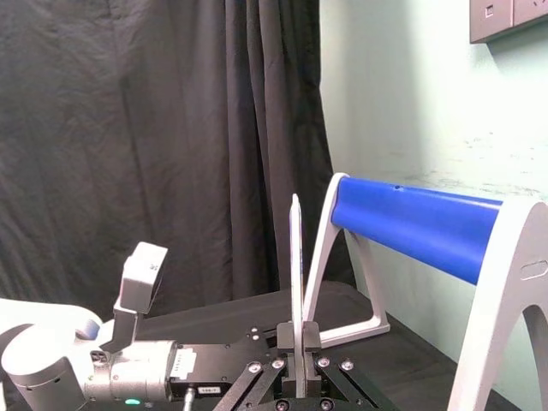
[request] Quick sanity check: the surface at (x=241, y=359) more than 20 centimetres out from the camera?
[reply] yes
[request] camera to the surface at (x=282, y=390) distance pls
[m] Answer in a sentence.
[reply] The z-distance from the camera to the surface at (x=282, y=390) is 0.138 metres.
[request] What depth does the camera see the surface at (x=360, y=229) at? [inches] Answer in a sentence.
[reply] The camera sees the surface at (x=360, y=229) at a depth of 16.9 inches.
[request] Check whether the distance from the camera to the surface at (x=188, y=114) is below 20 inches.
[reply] no
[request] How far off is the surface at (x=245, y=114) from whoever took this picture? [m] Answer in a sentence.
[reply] Relative to the camera, the surface at (x=245, y=114) sits at a depth of 0.985 metres.
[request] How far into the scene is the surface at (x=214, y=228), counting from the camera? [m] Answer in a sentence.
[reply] Looking through the camera, the surface at (x=214, y=228) is about 1.126 metres away.
